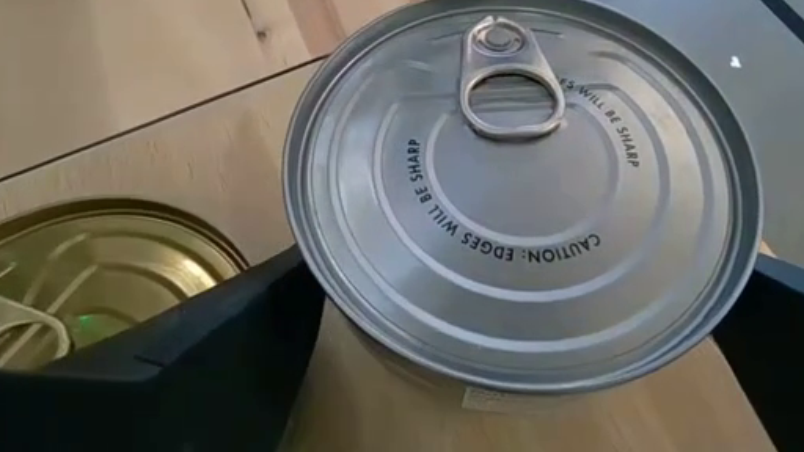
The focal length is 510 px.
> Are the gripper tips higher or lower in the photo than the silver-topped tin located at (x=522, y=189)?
The gripper tips are lower in the photo.
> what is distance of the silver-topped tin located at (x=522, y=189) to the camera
It's 0.09 metres away.
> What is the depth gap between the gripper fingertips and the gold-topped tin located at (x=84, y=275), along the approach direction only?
That'd be 0.03 metres.
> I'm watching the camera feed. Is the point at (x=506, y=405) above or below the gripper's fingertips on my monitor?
In the picture, the point at (x=506, y=405) is below the gripper's fingertips.
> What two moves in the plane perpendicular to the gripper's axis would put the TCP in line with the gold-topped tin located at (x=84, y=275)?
About 0.12 metres to the left and 0.02 metres down.
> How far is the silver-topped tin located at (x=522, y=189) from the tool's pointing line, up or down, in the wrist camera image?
Shift 0.02 metres up to line up.
